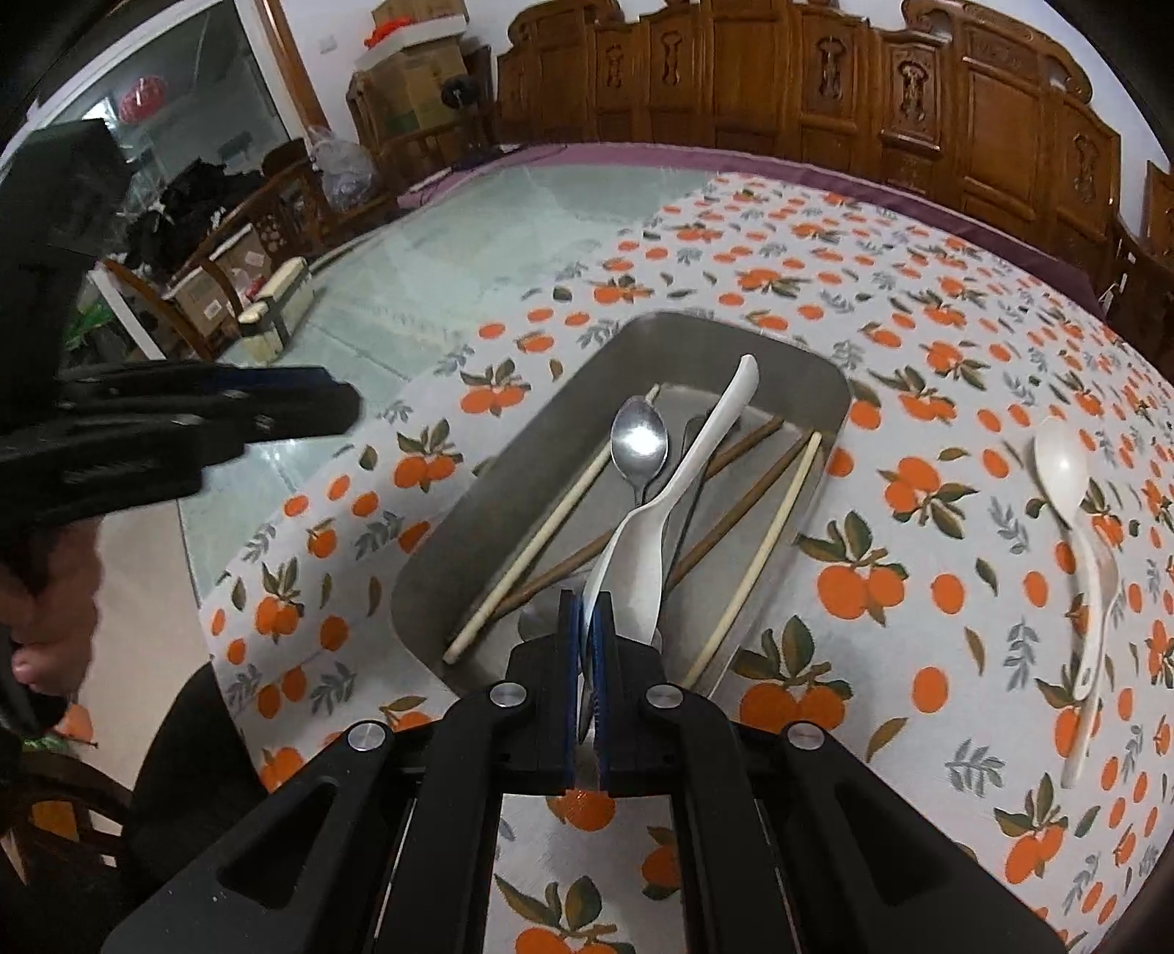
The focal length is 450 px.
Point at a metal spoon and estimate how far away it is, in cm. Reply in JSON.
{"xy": [638, 440], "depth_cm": 22.0}
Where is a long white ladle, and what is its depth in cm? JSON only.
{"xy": [646, 529], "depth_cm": 15.2}
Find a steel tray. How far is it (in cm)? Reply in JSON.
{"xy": [512, 469], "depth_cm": 20.0}
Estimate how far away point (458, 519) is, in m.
0.183
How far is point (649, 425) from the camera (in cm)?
22.0
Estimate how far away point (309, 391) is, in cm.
12.6
